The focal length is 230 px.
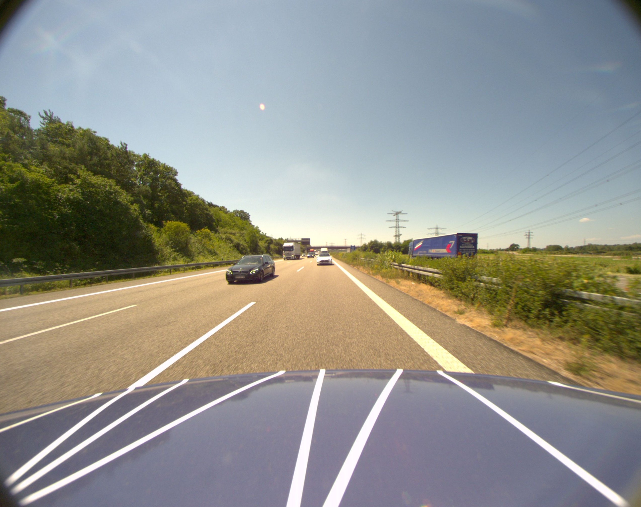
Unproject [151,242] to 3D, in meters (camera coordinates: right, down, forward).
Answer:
(-17.63, -1.12, 24.05)

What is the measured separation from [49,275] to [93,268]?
2628mm

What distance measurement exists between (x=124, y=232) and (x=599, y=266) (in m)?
43.2

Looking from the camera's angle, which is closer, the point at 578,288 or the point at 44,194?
the point at 578,288

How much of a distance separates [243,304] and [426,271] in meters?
7.21

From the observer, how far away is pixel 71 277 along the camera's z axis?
39.8 ft

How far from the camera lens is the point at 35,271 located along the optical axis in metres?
13.6

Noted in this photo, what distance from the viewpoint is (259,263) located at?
14.2 metres

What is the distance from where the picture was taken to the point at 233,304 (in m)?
7.69

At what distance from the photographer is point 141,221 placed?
72.1 ft

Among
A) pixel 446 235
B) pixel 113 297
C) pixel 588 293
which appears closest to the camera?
pixel 588 293

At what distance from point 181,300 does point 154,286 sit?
232 inches

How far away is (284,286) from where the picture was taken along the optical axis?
1136 centimetres

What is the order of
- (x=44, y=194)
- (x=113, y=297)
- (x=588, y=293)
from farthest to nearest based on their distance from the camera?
1. (x=44, y=194)
2. (x=113, y=297)
3. (x=588, y=293)

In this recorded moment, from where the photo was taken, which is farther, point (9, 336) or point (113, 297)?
point (113, 297)

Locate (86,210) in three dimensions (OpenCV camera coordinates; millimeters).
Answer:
(-18344, -3329, 18177)

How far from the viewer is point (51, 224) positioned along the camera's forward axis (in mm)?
15139

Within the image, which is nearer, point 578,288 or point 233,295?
point 578,288

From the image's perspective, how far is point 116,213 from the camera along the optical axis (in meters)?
18.7

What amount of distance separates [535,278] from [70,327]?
10409 mm

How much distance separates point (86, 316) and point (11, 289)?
717cm

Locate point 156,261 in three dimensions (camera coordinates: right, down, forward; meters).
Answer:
(-16.64, 0.77, 23.32)

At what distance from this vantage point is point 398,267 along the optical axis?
1276 centimetres
